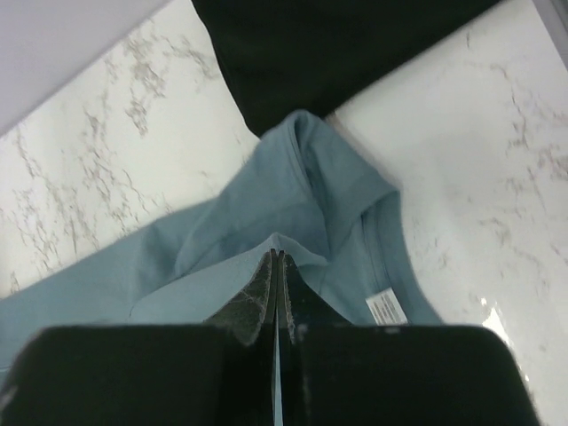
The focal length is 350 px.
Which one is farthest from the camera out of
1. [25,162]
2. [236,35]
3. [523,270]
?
[25,162]

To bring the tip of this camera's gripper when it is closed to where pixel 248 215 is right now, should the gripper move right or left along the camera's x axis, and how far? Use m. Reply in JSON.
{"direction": "left", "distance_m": 0.028}

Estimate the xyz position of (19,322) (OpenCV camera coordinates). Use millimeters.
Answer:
(-362, 150, 473)

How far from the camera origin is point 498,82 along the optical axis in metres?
0.238

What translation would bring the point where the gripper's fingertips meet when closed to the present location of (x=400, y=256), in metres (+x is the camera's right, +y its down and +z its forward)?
(0.089, 0.011, 0.107)

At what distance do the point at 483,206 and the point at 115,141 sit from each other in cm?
39.5

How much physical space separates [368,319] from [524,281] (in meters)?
0.104

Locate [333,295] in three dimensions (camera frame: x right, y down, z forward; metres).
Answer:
(0.039, 0.064, 0.268)

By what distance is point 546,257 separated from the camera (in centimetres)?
21.8

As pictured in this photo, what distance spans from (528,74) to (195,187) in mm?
291

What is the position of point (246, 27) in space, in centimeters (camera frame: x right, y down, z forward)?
(-3.3, -16.7, 31.0)

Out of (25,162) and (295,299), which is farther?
(25,162)

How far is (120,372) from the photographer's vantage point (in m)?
0.031

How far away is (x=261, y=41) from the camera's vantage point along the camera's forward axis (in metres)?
0.300

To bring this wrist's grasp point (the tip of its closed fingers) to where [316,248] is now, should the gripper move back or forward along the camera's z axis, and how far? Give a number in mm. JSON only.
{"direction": "forward", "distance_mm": 126}

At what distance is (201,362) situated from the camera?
3.2 cm

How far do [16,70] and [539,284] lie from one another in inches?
23.49

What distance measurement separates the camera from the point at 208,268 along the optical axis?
32.3 centimetres

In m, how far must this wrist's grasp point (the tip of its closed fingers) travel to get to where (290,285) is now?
0.044

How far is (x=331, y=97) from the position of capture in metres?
0.272

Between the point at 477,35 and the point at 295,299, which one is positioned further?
the point at 477,35

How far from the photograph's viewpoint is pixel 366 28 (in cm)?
26.4

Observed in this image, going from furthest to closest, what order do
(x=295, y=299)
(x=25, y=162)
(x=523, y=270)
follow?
(x=25, y=162) → (x=523, y=270) → (x=295, y=299)

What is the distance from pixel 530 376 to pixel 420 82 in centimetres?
21.4

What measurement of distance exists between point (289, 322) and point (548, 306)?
0.714 ft

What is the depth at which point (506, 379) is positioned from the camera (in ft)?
0.101
